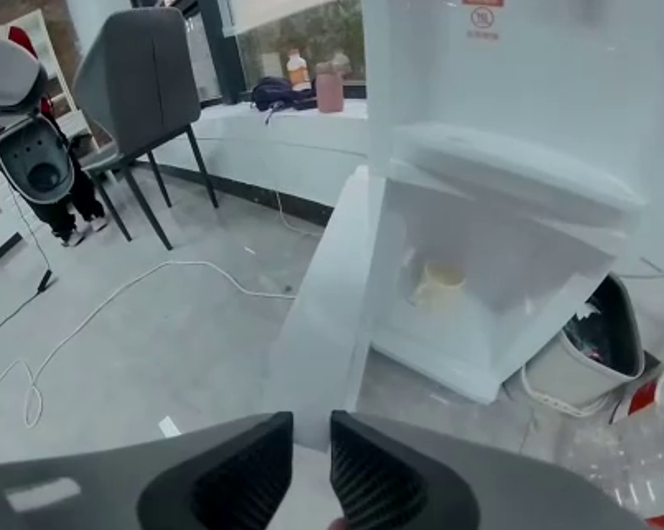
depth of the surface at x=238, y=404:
46 centimetres
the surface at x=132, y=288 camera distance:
75 centimetres
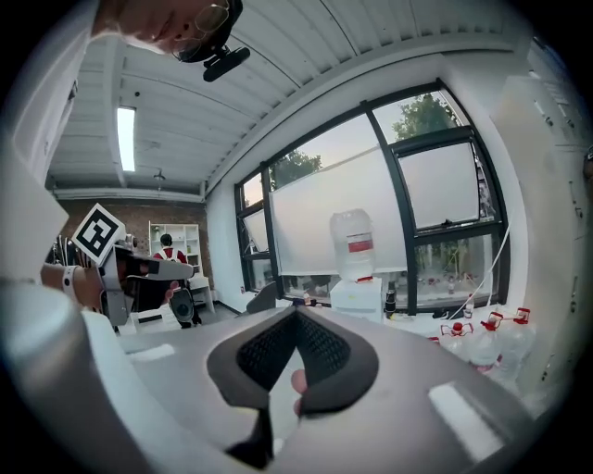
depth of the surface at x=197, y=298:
266 centimetres
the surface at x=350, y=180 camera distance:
139 centimetres
